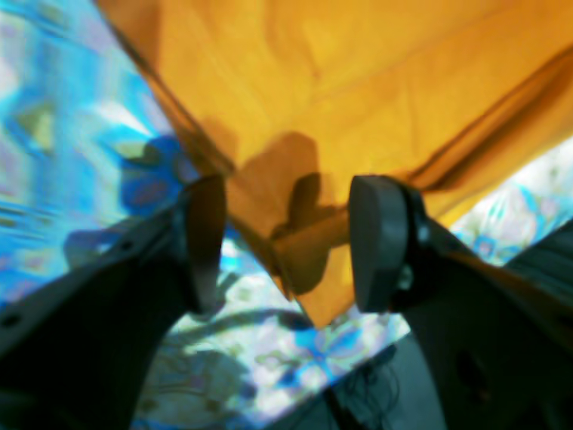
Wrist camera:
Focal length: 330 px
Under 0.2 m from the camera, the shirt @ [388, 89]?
Yes
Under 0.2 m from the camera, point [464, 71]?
Yes
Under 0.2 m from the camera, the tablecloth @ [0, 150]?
Yes
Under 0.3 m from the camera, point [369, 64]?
Yes
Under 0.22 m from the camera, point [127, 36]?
Yes
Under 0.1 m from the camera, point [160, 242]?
Yes
